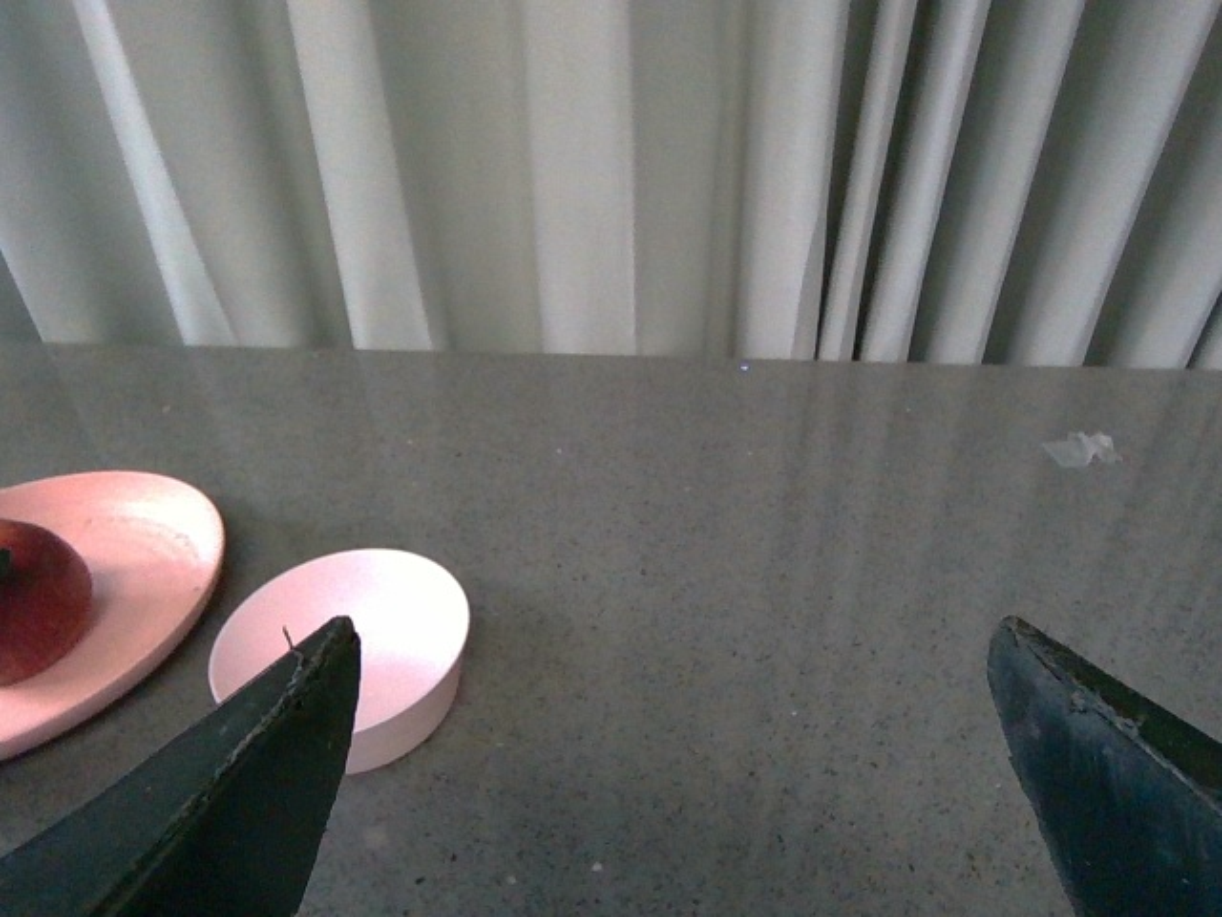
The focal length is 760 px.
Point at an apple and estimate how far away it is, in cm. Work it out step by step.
Location: (44, 574)
Edges: (45, 530), (45, 667)
Span in the image = 667 - 530 = 137 px
True span ~ 7.3 cm
Depth = focal length * true span / span in the image = 760 * 7.3 / 137 = 40.5 cm
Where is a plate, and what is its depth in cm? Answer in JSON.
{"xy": [146, 533], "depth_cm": 49.9}
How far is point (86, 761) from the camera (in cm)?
35.8
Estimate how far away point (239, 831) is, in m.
0.073
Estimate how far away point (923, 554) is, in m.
0.483
